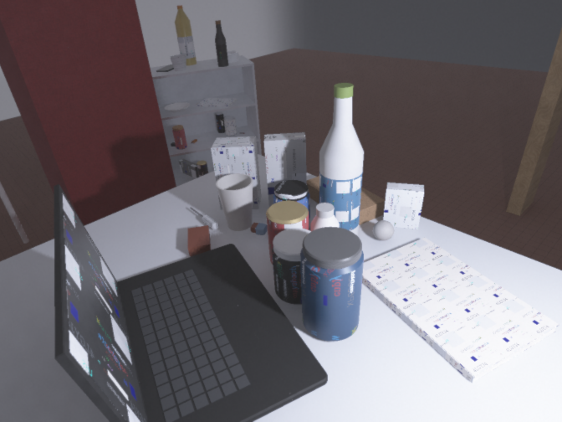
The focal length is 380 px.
nearest pick (pixel [91, 86], the block at pixel [198, 240]): The block at pixel [198, 240].
depth at the laptop at pixel [174, 335]: 569 mm.
camera-to-bottle at pixel [342, 162] distance: 651 mm.
depth to the box at pixel [403, 204]: 769 mm.
pixel [20, 203] distance from viewpoint: 2354 mm.
pixel [98, 318] depth: 440 mm.
pixel [87, 173] z-depth: 1523 mm.
